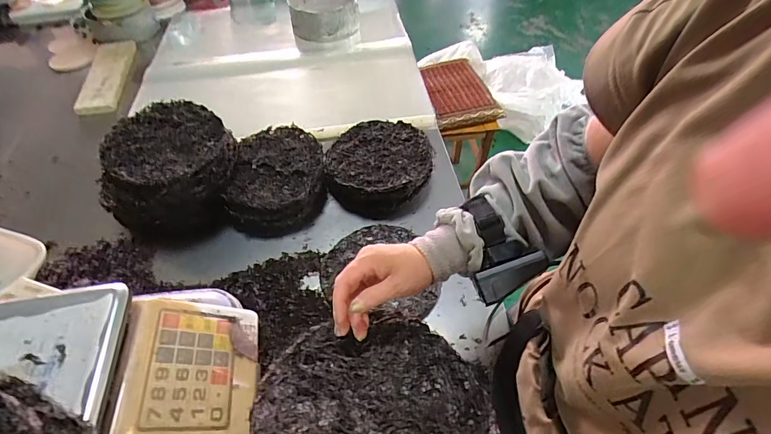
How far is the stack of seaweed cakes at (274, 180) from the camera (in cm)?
77.6
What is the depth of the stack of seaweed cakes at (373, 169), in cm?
79.2
